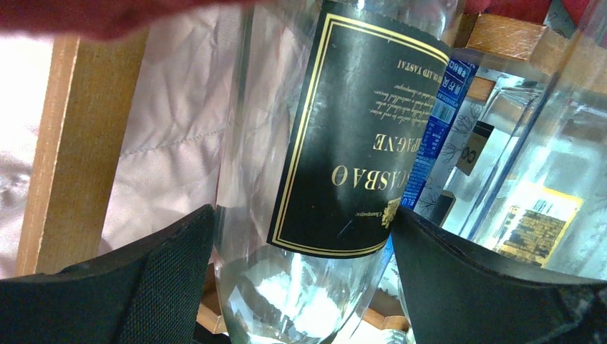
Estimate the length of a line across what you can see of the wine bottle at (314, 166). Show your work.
Real size ≈ 6.5 cm
Opposite edges: (224, 154), (406, 180)
Size in pixels = sqrt((406 - 224)^2 + (180 - 154)^2) = 184 px
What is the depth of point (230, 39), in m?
0.172
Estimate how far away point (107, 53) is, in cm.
9.8
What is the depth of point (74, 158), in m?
0.102
